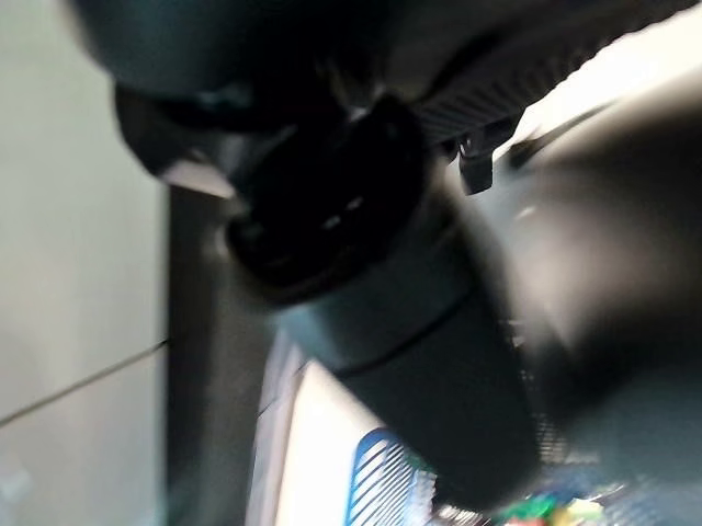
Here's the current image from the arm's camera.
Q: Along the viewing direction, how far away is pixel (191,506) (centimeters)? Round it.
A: 61 centimetres
